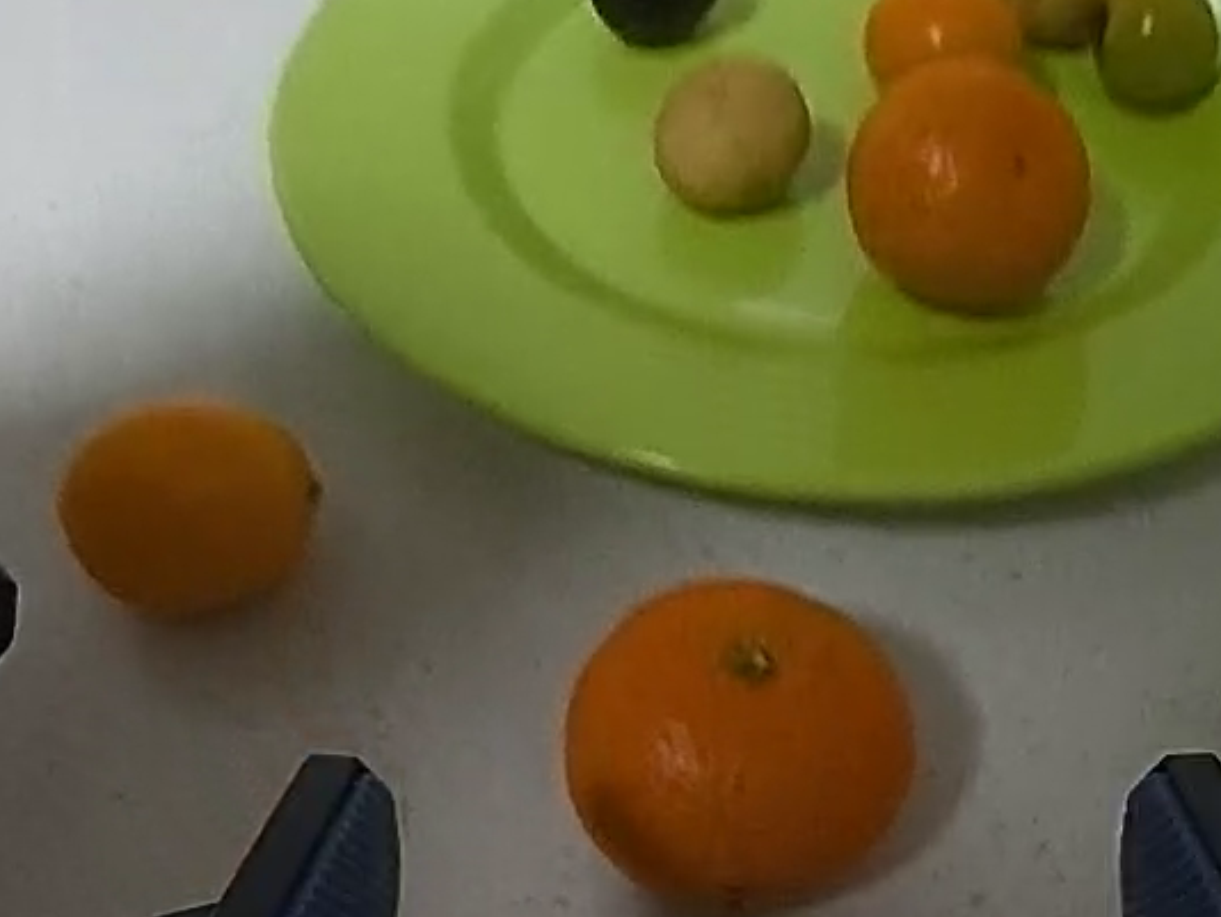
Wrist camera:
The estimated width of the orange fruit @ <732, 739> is 4.0 cm.
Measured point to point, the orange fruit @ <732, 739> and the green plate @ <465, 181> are 13.6 cm apart.
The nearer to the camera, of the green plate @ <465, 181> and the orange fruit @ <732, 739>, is the orange fruit.
